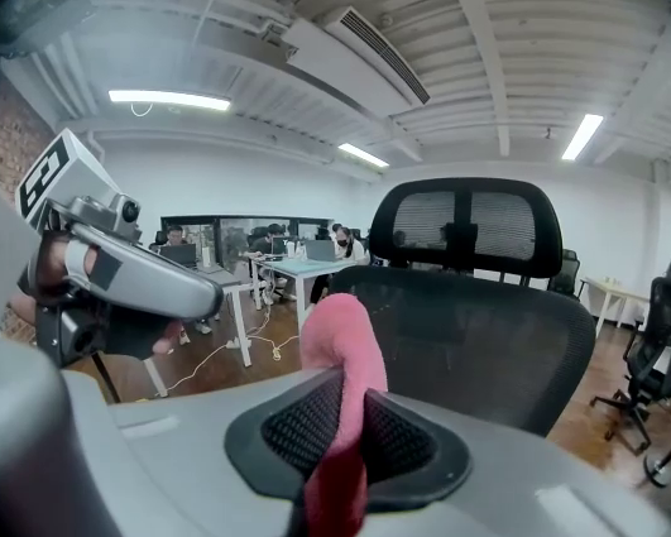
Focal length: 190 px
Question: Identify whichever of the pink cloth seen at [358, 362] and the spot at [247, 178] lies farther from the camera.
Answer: the spot at [247, 178]

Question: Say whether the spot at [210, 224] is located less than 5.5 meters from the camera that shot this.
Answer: yes

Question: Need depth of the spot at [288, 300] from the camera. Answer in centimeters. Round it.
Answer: 287 centimeters

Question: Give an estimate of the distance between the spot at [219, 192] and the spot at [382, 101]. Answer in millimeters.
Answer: 2684 millimeters

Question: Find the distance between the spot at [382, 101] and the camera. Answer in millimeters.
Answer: 1764 millimeters

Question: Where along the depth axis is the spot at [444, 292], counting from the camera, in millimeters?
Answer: 284 millimeters

